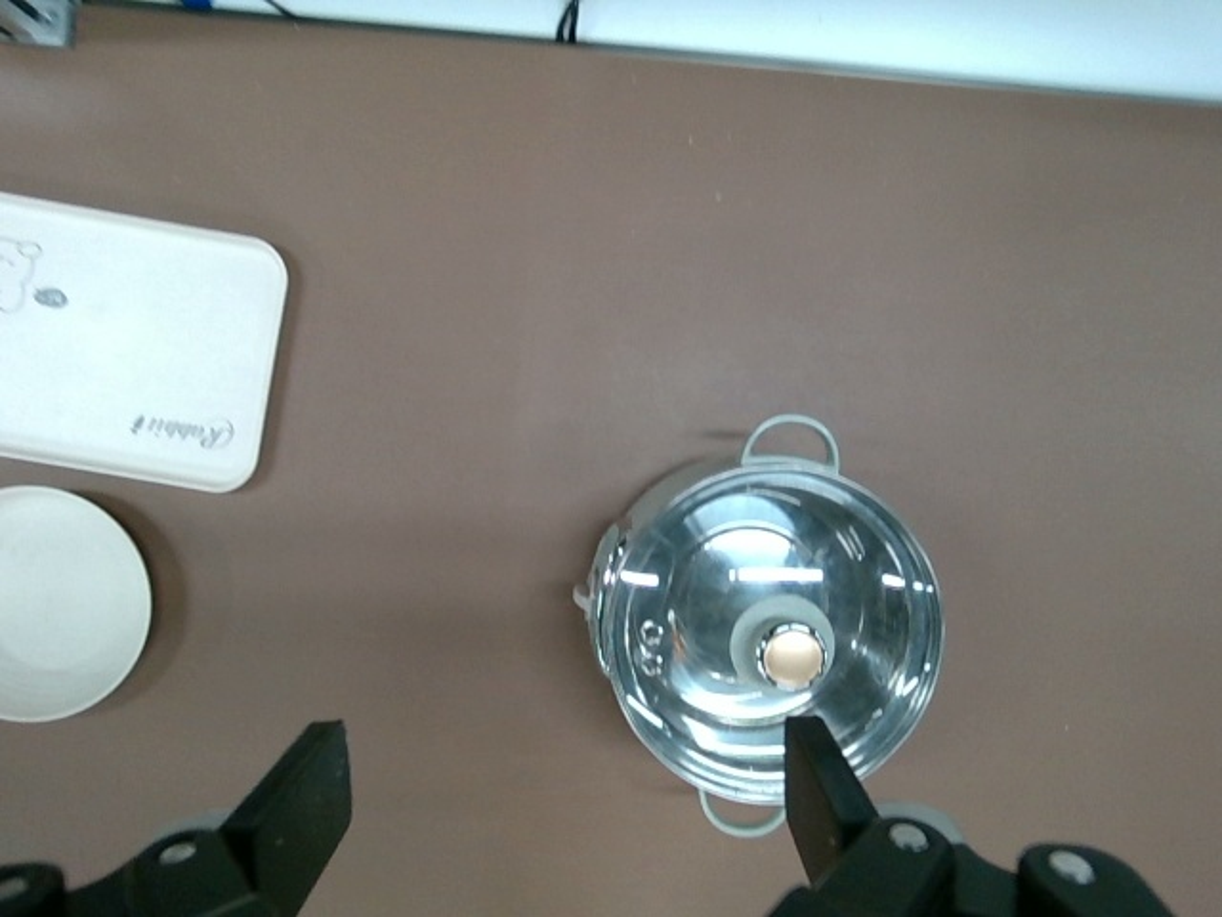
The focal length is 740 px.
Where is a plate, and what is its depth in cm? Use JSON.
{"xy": [73, 577], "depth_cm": 63.9}
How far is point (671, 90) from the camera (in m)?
0.65
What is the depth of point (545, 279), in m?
0.65
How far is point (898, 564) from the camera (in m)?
0.55
